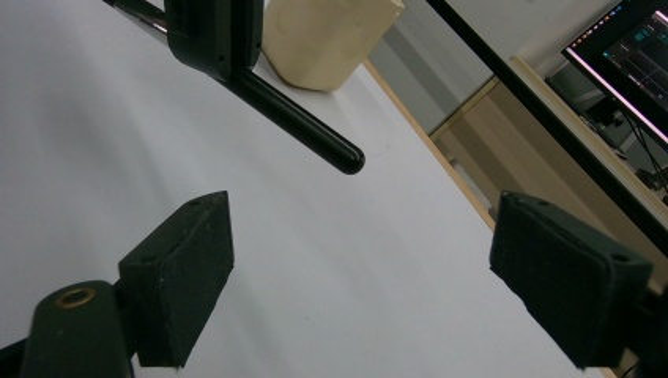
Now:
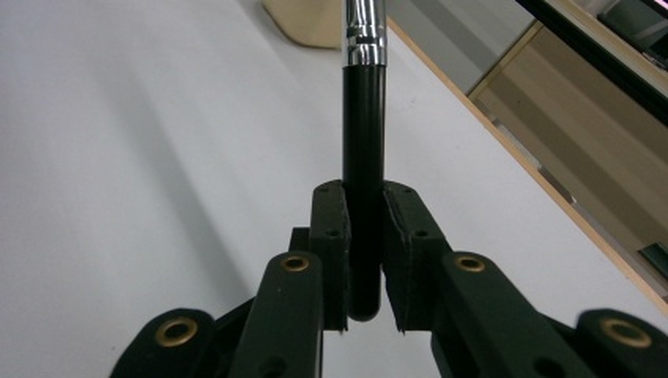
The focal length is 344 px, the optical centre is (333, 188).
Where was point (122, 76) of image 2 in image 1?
[130, 107]
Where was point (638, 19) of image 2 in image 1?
[577, 85]
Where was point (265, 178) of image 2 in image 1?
[257, 215]
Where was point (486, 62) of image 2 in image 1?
[449, 106]
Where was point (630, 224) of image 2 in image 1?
hidden
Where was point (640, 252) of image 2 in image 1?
hidden
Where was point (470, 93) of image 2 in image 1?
[433, 133]
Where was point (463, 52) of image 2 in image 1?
[430, 95]
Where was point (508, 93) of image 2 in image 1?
[466, 137]
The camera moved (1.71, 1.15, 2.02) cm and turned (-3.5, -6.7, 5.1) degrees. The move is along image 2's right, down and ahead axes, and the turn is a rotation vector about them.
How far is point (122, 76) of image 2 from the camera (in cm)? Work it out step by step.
Match in image 1: (130, 107)
Lens distortion: small
Without the rotation = (130, 107) rotated by (3.5, 6.7, -5.1) degrees = (172, 106)
Parallax in x = 172 - 122 = 50 px
Pixels from centre = 172 - 333 = -161 px
Depth = (focal length * move right - pixels from centre * move ahead) / parallax = (344 * 1.71 - (-161) * 2.02) / 50 = (588.24 - (-325.22)) / 50 = 913.46 / 50 = 18.3 cm
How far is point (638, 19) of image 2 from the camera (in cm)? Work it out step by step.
Match in image 1: (577, 85)
Lens distortion: small
Without the rotation = (577, 85) rotated by (3.5, 6.7, -5.1) degrees = (637, 24)
Parallax in y = 24 - 19 = 5 px, too small to triangulate
Estimated depth ~ 156.2 cm
